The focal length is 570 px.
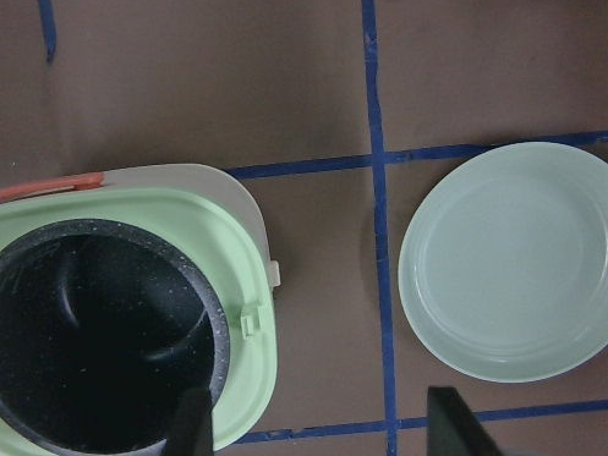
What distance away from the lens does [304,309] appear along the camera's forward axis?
48.3 cm

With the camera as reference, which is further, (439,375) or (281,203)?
(439,375)

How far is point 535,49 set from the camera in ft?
1.44

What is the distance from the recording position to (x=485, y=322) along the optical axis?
1.584 ft

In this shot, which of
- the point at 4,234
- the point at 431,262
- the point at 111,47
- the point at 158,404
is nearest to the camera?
the point at 4,234

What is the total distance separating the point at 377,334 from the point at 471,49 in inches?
9.64

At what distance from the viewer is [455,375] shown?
1.655ft

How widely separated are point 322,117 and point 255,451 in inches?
11.91

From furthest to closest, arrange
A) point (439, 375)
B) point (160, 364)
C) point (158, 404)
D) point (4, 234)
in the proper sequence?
point (439, 375), point (160, 364), point (158, 404), point (4, 234)

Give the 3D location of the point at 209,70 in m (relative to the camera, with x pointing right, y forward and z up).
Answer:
(-0.073, 0.431, 0.122)

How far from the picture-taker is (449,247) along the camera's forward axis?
464 millimetres

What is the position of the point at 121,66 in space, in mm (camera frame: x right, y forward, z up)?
(-141, 427, 125)

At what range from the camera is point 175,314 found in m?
0.41

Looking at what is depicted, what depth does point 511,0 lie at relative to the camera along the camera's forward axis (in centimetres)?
42.8

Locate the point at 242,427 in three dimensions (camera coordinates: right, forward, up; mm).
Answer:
(-35, 329, -115)

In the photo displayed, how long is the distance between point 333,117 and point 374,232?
0.10 metres

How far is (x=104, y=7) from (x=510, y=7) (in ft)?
1.01

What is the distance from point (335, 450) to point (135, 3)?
0.41 m

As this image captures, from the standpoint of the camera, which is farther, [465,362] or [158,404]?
[465,362]

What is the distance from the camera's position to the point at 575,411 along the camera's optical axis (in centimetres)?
51.8

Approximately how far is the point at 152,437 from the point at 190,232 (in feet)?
0.40

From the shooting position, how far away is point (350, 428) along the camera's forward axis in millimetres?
513

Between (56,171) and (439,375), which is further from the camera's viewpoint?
(439,375)
